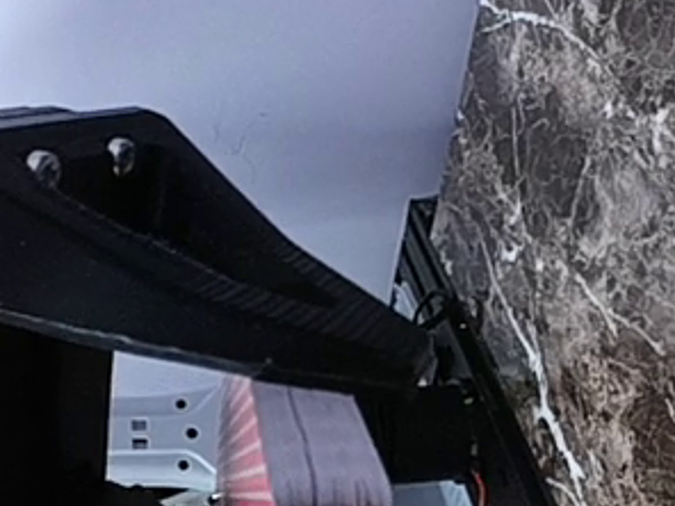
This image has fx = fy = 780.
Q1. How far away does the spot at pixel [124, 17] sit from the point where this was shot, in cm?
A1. 52.3

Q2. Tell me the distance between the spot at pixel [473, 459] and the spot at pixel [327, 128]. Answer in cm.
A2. 27.6

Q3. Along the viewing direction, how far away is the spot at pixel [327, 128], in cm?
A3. 60.0

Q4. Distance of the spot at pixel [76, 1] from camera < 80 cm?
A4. Yes

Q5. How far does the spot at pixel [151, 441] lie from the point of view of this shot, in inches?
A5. 16.0

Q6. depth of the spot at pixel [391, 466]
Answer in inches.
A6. 18.1

